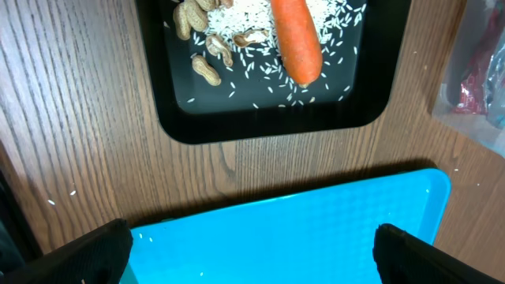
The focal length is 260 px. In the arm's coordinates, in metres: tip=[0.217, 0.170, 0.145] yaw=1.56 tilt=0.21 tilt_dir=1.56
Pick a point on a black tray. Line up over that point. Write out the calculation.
Black tray: at (218, 119)
Where the gripper would land: (217, 107)
Gap right in the picture ≈ 0.000 m
Gap up in the picture ≈ -0.010 m
Picture right, in the arm's axes = (cos(yaw), sin(yaw)) = (cos(1.56), sin(1.56)) = (0.011, 1.000)
Picture up, in the arm's axes = (-sin(yaw), cos(yaw)) = (-1.000, 0.011)
Move = gap right × picture right + gap up × picture up = 0.000 × (0.011, 1.000) + (-0.010) × (-1.000, 0.011) = (0.010, 0.000) m
Goal = tip + move = (0.217, 0.170) + (0.010, 0.000) = (0.227, 0.170) m
Distance to move = √(0.010² + 0.000²) = 0.010 m
Lined up already (within 0.02 m)? 0.010 < 0.02, so yes
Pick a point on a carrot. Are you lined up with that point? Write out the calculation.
Carrot: at (297, 34)
Where the gripper would land: (217, 107)
Gap right in the picture ≈ 0.059 m
Gap up in the picture ≈ 0.062 m
Picture right, in the arm's axes = (cos(yaw), sin(yaw)) = (cos(1.56), sin(1.56)) = (0.011, 1.000)
Picture up, in the arm's axes = (-sin(yaw), cos(yaw)) = (-1.000, 0.011)
Move = gap right × picture right + gap up × picture up = 0.059 × (0.011, 1.000) + 0.062 × (-1.000, 0.011) = (-0.061, 0.060) m
Goal = tip + move = (0.217, 0.170) + (-0.061, 0.060) = (0.156, 0.230) m
Distance to move = √((-0.061)² + 0.060²) = 0.086 m
Lined up (within 0.02 m)? 0.086 ≥ 0.02, so no
